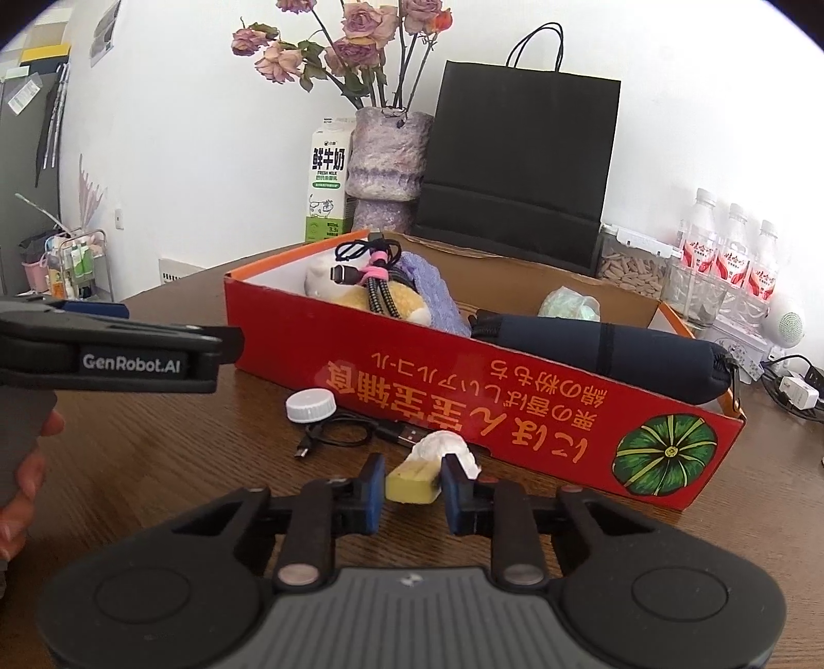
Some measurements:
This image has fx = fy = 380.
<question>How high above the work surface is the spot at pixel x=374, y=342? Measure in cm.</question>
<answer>5.6 cm</answer>
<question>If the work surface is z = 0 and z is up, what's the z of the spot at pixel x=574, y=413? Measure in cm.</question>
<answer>4.8 cm</answer>
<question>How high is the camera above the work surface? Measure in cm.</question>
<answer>14.6 cm</answer>
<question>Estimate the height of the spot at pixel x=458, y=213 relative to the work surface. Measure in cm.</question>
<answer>9.3 cm</answer>
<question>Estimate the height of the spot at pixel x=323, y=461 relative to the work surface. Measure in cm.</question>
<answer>0.0 cm</answer>
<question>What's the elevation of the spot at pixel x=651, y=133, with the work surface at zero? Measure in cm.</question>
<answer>29.4 cm</answer>
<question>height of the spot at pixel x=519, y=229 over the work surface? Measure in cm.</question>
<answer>8.9 cm</answer>
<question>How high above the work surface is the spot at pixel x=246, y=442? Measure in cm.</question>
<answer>0.0 cm</answer>
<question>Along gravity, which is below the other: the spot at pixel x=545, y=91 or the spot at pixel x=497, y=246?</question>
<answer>the spot at pixel x=497, y=246</answer>
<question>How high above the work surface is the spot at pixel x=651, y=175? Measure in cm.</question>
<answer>22.5 cm</answer>
